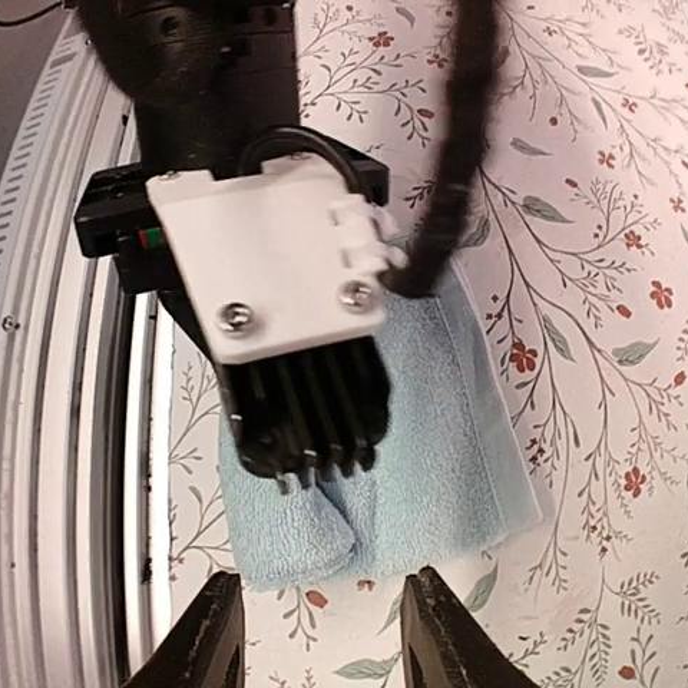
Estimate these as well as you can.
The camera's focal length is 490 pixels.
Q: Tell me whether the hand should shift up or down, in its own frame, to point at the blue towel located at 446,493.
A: It's down.
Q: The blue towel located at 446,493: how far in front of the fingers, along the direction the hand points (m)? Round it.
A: About 0.10 m along the axis.
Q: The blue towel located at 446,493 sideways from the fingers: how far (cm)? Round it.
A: I'd say 6 cm to the right.
